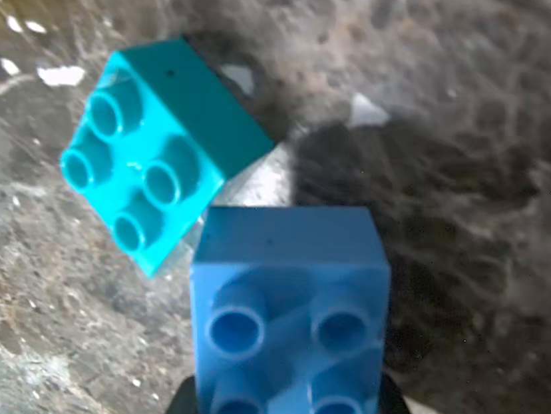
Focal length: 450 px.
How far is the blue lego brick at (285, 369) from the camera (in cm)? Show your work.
Physical size ~ 3.1 cm
Endpoints: (196, 369), (380, 369)
Size in the image = 380 - 196 = 184 px
Distance from the camera = focal length * physical size / size in the image = 450 * 3.1 / 184 = 7.6 cm
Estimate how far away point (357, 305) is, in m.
0.069
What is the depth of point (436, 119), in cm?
7.9
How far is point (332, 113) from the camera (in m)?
0.088
